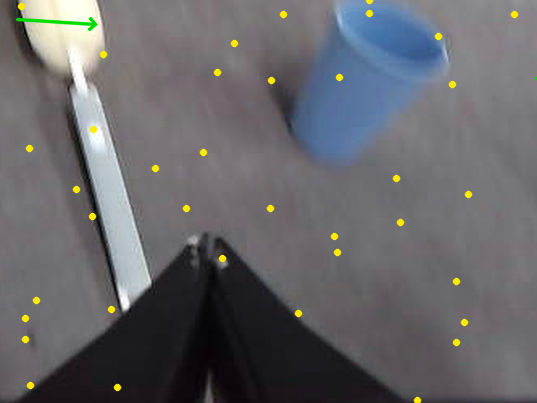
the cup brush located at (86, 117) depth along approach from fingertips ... 321 millimeters
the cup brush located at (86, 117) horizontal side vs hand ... left
